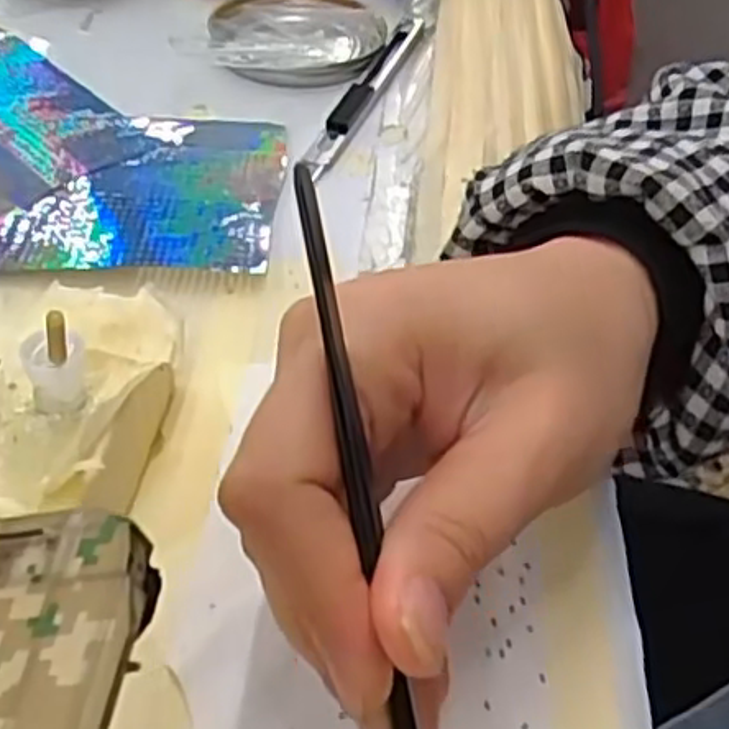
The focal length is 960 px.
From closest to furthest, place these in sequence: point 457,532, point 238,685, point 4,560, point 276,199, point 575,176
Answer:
point 4,560 → point 457,532 → point 238,685 → point 575,176 → point 276,199

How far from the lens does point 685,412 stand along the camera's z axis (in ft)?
0.821

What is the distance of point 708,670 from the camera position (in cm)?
52.9

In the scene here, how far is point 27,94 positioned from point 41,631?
313 mm

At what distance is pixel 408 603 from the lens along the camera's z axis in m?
0.160

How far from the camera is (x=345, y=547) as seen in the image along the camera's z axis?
6.67 inches

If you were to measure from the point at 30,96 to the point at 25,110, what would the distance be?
0.011 metres

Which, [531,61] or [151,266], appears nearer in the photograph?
[151,266]

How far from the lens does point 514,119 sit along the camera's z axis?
0.391m

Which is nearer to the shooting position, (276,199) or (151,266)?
(151,266)

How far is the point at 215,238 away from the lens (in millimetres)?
323

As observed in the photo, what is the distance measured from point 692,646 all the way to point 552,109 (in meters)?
0.308

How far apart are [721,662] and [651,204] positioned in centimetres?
37.7

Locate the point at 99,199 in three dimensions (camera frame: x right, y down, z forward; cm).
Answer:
(-9.3, -5.8, 33.6)

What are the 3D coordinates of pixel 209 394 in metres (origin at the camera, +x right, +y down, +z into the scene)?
(-0.045, 0.009, 0.282)

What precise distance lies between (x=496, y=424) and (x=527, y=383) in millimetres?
11

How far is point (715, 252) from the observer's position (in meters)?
0.229

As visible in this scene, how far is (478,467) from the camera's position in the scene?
0.188 meters

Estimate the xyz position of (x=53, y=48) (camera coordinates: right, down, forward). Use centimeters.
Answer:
(-14.3, -14.6, 43.9)

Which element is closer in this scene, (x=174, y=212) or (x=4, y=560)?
(x=4, y=560)

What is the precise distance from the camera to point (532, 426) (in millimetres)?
193

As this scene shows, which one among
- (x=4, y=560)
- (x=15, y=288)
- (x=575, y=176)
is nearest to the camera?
(x=4, y=560)

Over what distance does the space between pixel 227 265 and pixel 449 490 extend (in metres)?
0.155
